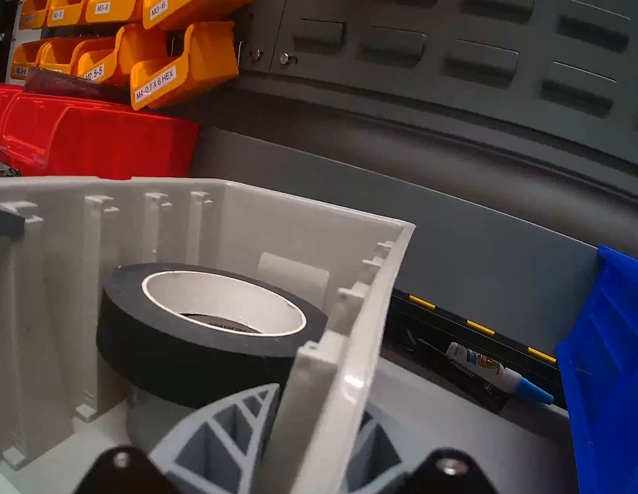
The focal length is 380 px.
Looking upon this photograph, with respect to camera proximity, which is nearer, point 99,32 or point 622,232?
point 622,232

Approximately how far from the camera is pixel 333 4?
13.11 inches

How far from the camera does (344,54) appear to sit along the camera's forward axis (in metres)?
0.335

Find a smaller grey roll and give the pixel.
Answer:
(151, 419)

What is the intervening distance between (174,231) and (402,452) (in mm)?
182

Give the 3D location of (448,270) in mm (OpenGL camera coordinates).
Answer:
(97, -16, -281)

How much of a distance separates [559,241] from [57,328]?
11.70 inches

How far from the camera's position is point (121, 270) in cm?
16.7

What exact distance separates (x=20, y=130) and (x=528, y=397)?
534mm

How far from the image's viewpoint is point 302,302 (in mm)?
205

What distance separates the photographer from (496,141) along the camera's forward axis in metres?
0.290

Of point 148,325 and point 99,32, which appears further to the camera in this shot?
point 99,32

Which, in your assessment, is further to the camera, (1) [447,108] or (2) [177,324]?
(1) [447,108]

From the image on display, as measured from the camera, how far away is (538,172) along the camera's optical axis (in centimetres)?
28.3

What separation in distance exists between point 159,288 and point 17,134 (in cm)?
25.8

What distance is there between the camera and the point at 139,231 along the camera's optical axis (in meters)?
0.188

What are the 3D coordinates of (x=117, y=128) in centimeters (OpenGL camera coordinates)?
(-16.5, 10.1, -29.5)

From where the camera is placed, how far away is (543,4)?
0.259 m
